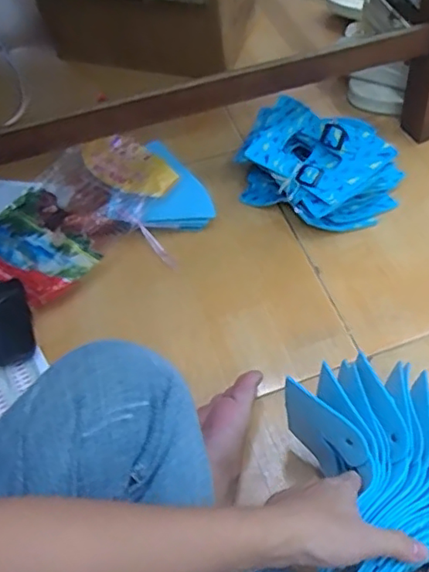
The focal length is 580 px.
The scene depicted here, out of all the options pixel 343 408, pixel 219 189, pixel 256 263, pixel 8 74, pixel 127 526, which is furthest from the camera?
pixel 8 74

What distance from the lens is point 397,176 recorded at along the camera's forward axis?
2.667ft

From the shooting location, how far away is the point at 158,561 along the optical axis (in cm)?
35.1

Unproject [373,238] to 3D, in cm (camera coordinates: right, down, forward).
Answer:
(22.1, -6.6, 78.0)

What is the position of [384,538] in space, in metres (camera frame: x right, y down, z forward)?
(0.126, 0.187, 0.415)

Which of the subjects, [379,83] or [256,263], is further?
[379,83]

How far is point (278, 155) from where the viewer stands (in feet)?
2.569

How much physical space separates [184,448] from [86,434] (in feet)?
0.259

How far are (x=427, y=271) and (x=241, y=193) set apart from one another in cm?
28.8

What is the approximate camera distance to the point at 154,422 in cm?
45.5

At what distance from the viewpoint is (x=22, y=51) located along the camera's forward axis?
44.69 inches

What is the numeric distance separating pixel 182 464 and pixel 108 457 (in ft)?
0.201

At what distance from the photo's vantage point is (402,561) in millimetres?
421

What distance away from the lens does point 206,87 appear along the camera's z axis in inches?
27.66

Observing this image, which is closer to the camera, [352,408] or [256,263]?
[352,408]

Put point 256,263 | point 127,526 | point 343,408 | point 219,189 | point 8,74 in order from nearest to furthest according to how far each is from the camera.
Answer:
point 127,526
point 343,408
point 256,263
point 219,189
point 8,74

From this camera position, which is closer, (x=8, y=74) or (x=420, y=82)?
(x=420, y=82)

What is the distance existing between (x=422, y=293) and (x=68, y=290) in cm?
44.6

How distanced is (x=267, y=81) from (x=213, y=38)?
28.7cm

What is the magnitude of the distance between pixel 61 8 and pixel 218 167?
37.7 centimetres

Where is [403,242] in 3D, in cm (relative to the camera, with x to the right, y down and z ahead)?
(26.0, -6.0, 77.0)

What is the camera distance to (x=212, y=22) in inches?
36.57

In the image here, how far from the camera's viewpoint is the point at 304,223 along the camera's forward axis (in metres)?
0.792
